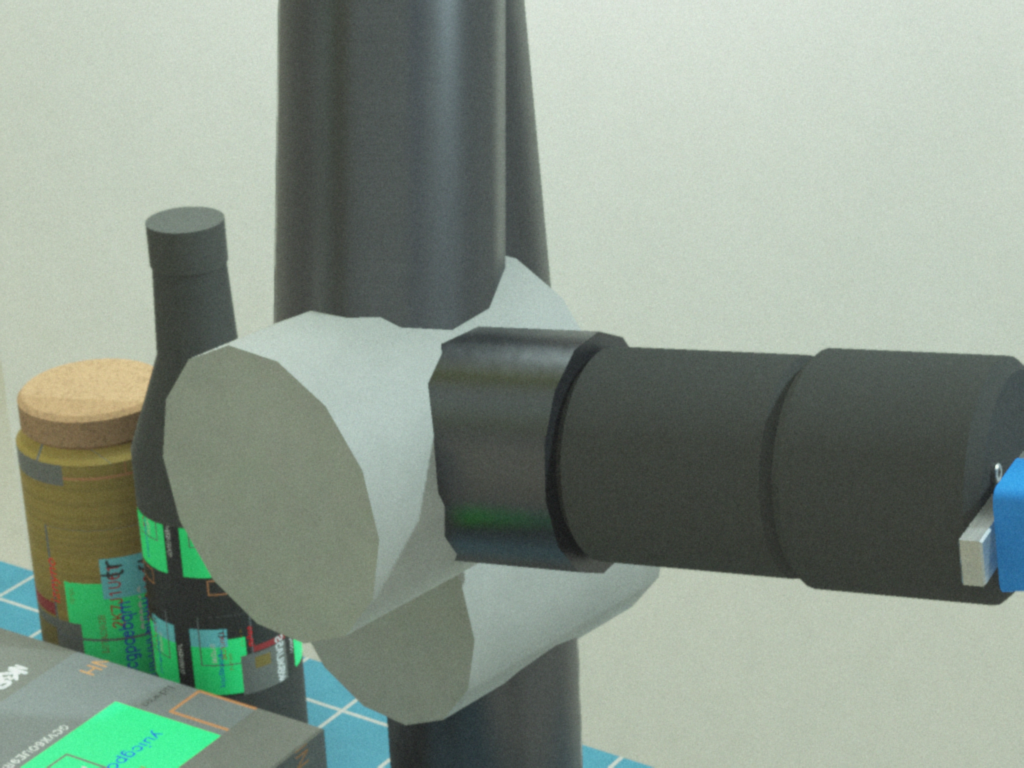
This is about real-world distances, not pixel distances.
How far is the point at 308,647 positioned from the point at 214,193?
10.60 inches

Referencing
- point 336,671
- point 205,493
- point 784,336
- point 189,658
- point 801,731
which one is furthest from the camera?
point 801,731

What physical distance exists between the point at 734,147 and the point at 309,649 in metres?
0.440

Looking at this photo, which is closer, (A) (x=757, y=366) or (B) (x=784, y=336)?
(A) (x=757, y=366)

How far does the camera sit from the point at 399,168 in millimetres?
707

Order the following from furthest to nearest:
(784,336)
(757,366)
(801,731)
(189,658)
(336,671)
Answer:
(801,731) → (784,336) → (189,658) → (336,671) → (757,366)

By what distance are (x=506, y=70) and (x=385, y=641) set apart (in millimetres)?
193

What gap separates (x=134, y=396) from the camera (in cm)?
100.5

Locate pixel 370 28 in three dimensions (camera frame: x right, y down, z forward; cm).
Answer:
(-4.1, -10.2, 71.3)

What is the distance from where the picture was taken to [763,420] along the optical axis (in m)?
0.645

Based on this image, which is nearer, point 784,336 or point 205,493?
point 205,493

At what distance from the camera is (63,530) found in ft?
3.305

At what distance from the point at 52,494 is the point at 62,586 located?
0.042 m

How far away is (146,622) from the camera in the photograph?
3.367ft

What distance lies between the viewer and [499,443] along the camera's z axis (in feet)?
2.212

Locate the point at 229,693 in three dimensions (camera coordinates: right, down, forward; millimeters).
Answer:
(-112, 123, 990)

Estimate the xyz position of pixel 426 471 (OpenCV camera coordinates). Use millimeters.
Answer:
(-23, 24, 683)

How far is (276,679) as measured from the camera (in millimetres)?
998

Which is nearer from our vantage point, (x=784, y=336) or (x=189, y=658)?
(x=189, y=658)

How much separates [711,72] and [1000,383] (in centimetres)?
51.9

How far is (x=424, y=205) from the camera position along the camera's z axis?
27.87 inches

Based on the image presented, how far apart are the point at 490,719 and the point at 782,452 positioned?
0.234 metres

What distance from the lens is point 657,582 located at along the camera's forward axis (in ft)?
4.106
